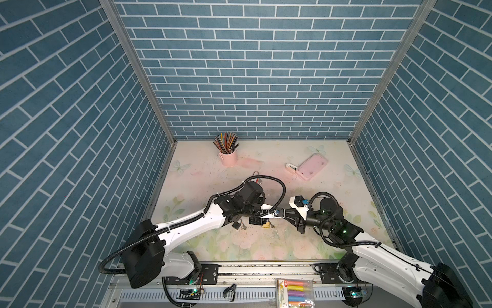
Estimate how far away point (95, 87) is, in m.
0.664
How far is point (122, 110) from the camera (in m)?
0.803
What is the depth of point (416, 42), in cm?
79.0
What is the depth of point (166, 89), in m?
0.995
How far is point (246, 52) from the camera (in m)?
0.849
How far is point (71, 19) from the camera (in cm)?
58.1
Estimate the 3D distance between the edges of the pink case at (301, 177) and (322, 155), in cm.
20.9
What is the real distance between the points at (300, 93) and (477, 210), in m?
0.796
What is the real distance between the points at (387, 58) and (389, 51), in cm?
3.4
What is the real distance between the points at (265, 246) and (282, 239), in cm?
8.2
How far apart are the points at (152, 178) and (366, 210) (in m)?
1.135
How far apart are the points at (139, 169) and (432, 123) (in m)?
1.267
